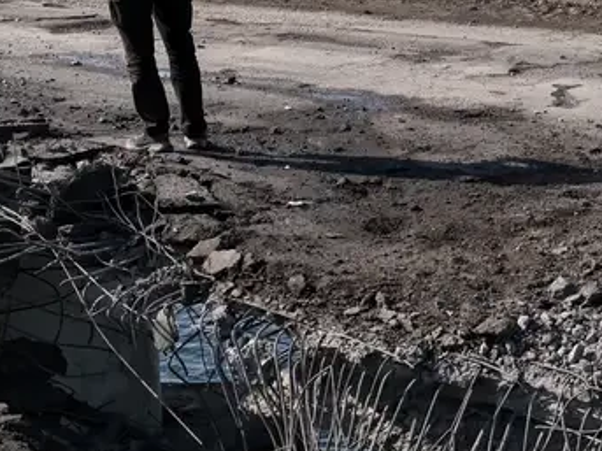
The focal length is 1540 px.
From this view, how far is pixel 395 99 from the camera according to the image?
29.9 feet

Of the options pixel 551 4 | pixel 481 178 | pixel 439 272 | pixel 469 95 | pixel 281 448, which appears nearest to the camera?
pixel 281 448

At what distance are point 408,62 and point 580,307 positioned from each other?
15.9 ft

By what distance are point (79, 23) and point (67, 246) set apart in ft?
20.3

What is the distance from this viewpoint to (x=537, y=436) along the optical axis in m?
5.41

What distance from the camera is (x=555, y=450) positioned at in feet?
18.0

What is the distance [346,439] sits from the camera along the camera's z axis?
4.81m

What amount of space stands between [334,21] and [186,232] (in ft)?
19.0

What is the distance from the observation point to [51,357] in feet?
23.7

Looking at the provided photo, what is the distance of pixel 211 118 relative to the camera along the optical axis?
8.75 metres

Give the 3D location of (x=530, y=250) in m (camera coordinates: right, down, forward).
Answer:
(0.94, 0.10, 6.24)

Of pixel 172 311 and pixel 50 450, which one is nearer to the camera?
pixel 50 450

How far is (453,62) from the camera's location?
10.3m

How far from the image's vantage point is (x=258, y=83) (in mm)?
9732

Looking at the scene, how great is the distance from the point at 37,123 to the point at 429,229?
266 cm

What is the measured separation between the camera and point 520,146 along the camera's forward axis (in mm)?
7746

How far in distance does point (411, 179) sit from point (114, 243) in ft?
4.77

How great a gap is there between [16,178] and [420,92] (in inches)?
110

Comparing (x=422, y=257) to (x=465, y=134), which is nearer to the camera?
(x=422, y=257)

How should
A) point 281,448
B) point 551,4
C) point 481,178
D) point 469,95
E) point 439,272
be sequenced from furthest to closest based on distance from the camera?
point 551,4
point 469,95
point 481,178
point 439,272
point 281,448

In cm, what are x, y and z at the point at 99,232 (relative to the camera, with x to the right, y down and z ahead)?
(-91, 3, 704)

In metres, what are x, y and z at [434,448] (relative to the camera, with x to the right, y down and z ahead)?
(0.47, 0.79, 5.43)

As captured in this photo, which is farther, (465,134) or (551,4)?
(551,4)
